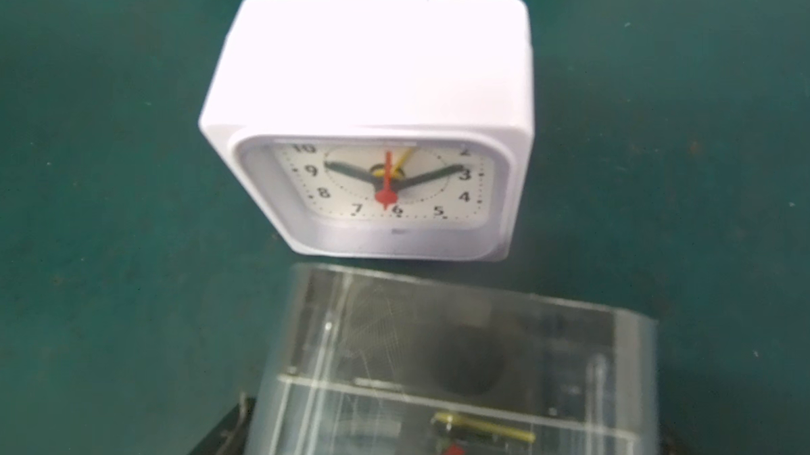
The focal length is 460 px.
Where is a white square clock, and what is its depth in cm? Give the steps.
Position in the image: (370, 111)
Edge pixels: (199, 119), (534, 128)
Apparent size = sqrt((534 - 199)^2 + (128 - 119)^2) = 335 px
Real size ≈ 6.2 cm
Distance from the camera = focal length * real size / apparent size = 460 * 6.2 / 335 = 8.5 cm
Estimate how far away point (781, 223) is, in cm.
13.4
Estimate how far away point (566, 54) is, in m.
0.161
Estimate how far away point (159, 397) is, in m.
0.120
